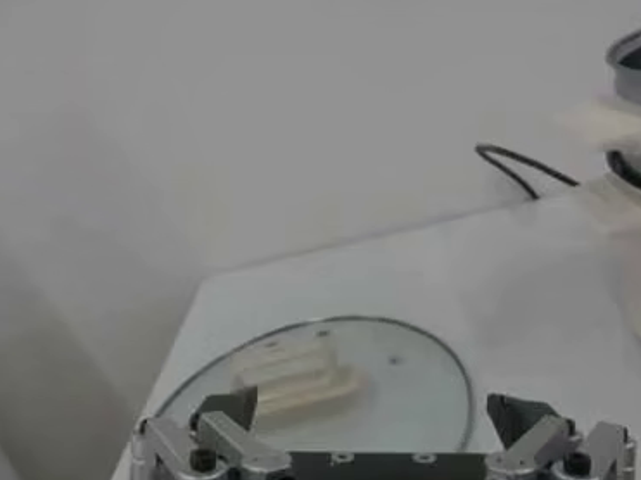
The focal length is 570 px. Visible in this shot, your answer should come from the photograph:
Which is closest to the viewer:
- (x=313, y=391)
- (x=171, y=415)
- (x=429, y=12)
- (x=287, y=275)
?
(x=313, y=391)

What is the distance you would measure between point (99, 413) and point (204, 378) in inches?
18.01

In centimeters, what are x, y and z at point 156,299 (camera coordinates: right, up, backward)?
(-23.2, -8.5, -81.3)

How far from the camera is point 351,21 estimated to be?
64.9cm

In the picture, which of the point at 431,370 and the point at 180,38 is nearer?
the point at 431,370

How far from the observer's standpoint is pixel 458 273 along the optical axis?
0.611 m

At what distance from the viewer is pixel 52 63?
2.246 feet

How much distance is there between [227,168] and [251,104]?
3.43 inches

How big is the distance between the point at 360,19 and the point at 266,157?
197 millimetres

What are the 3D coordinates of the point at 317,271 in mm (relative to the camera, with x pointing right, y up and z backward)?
(-4, -40, -704)

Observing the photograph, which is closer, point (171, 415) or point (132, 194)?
point (171, 415)

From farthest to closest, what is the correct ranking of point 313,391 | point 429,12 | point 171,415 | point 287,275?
point 287,275 → point 429,12 → point 171,415 → point 313,391

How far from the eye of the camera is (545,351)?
461mm

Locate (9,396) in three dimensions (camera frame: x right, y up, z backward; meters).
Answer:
(-0.488, -0.246, -0.898)

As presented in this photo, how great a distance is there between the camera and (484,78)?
667 mm

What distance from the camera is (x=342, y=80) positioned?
676mm

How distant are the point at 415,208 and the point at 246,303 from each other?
0.819 feet

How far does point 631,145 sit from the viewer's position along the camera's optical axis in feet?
1.052

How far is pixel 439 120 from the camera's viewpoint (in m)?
0.691

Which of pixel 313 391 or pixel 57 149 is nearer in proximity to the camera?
pixel 313 391

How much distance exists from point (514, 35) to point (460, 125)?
0.115 metres

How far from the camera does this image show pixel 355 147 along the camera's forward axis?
2.329 ft

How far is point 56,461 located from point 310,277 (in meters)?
0.602
